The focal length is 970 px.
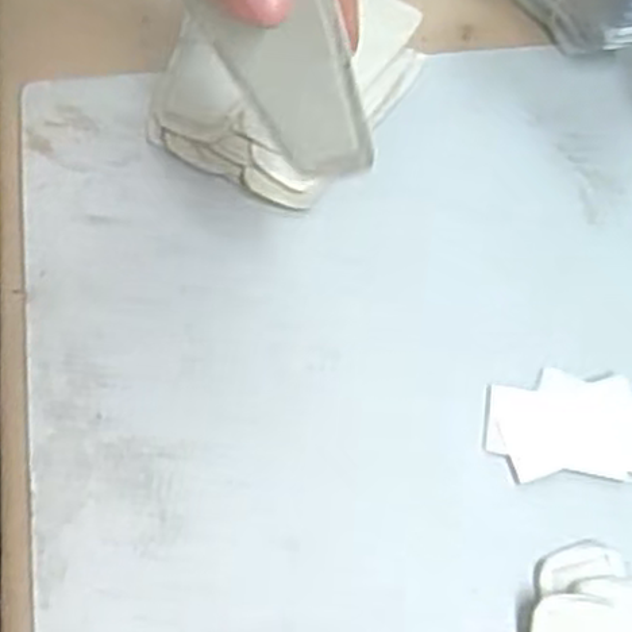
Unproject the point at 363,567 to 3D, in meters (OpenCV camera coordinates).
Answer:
(0.017, 0.091, 0.361)

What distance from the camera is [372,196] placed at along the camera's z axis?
407 mm

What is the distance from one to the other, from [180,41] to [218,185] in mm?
69

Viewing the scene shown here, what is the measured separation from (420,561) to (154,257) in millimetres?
155

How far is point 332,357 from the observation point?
1.257 ft

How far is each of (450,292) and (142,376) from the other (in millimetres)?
127

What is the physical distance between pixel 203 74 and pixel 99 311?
10.8 centimetres

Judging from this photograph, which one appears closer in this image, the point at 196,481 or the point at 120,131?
the point at 196,481

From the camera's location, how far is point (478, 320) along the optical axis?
0.391 m

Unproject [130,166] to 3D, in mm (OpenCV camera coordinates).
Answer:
(-78, -62, 400)

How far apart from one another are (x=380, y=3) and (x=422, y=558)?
0.743ft

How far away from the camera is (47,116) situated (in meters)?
0.400

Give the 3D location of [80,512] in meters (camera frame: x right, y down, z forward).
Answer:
(-0.086, 0.071, 0.357)

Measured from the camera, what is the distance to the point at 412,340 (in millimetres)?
388

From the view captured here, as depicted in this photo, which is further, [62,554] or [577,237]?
[577,237]

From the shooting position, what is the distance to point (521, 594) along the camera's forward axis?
0.362 m

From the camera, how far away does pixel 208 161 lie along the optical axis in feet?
1.303

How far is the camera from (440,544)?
0.364 meters

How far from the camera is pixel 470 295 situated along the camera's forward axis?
1.294ft

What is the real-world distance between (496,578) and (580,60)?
22.7 cm
